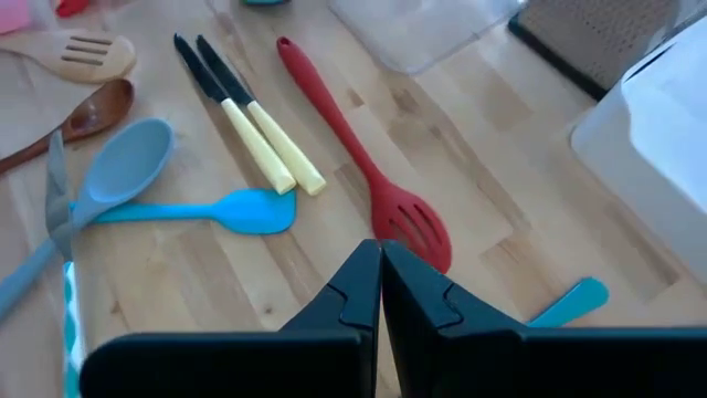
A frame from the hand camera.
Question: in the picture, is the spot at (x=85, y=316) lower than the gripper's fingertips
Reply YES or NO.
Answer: YES

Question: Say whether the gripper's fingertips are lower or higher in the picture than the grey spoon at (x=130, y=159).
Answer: Lower

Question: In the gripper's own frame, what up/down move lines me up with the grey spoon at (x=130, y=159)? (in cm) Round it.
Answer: 2 cm down

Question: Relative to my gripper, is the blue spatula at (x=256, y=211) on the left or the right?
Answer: Left

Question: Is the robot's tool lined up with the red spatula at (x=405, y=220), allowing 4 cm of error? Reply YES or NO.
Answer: NO

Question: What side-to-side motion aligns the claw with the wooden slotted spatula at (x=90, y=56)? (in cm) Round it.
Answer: 27 cm left

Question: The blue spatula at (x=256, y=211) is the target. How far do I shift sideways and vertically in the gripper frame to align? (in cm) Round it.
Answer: 9 cm left / 6 cm down

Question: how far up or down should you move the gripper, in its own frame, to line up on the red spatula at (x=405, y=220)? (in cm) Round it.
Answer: 7 cm down

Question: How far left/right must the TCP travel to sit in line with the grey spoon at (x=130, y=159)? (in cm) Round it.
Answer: 20 cm left

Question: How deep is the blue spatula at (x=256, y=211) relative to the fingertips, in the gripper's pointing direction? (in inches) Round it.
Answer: Approximately 7 in

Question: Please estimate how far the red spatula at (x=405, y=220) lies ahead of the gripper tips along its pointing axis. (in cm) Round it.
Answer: Approximately 17 cm

